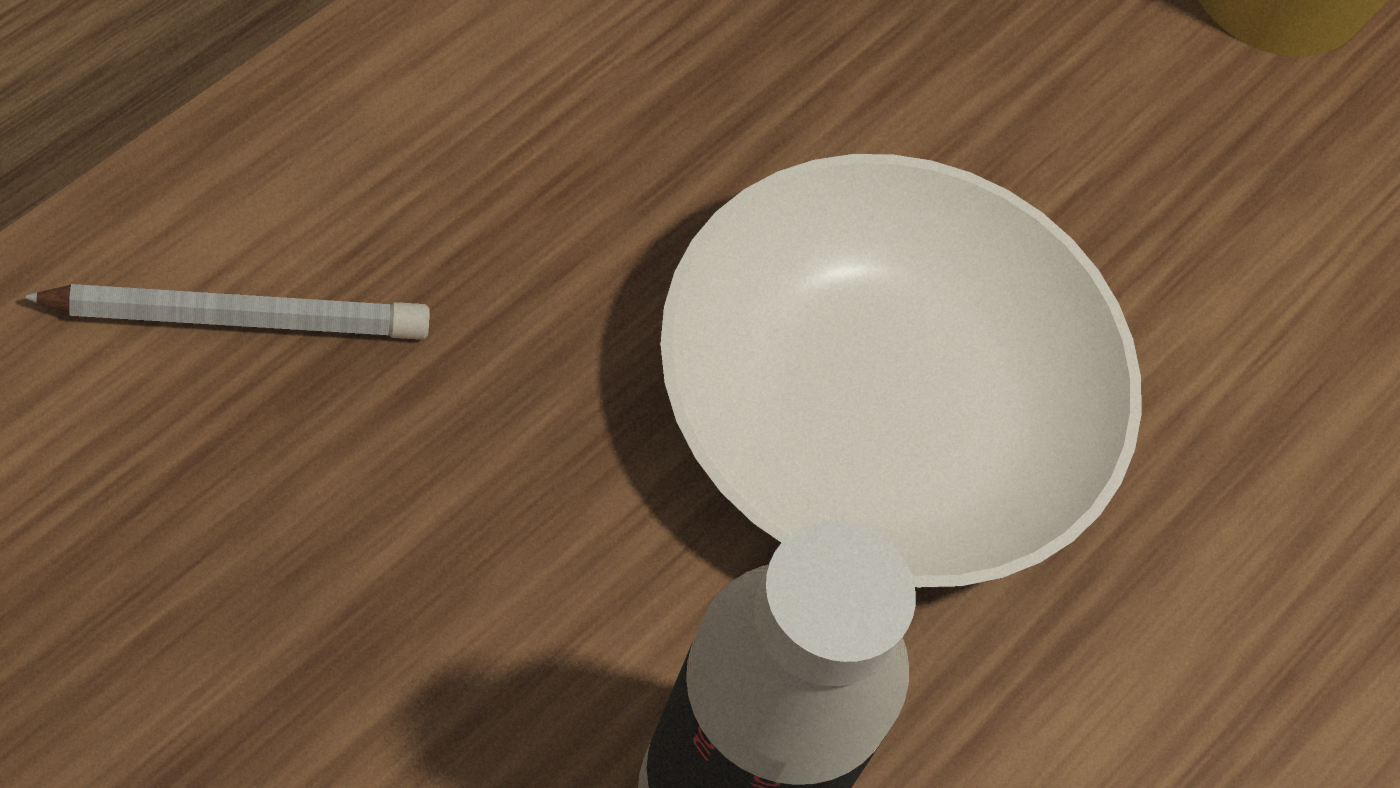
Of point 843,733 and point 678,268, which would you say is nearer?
point 843,733

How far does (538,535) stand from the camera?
60.9cm

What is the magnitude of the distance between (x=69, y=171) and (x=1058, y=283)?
114.2 cm

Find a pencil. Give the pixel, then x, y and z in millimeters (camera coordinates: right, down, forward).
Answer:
(238,310), at (-116, -21, 615)

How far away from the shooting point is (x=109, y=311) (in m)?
0.61

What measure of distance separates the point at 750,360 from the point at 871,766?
0.366 ft

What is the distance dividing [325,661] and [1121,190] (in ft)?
0.86

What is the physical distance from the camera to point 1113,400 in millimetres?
630

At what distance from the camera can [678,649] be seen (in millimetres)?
601

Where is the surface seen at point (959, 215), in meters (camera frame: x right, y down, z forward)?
(0.069, -0.048, 0.653)

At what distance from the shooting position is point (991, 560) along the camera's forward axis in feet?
1.98

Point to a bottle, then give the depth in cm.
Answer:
[792,669], 48.1 cm

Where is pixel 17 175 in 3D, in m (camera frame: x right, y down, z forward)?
(-0.460, -0.147, 1.648)

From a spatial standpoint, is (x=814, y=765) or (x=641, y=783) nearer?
(x=814, y=765)

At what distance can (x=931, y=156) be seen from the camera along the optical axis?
683mm

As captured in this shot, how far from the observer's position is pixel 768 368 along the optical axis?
0.64m

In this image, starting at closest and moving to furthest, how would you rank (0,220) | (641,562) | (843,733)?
(843,733) < (641,562) < (0,220)

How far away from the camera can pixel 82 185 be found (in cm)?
63.5

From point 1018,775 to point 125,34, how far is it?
126.2 cm
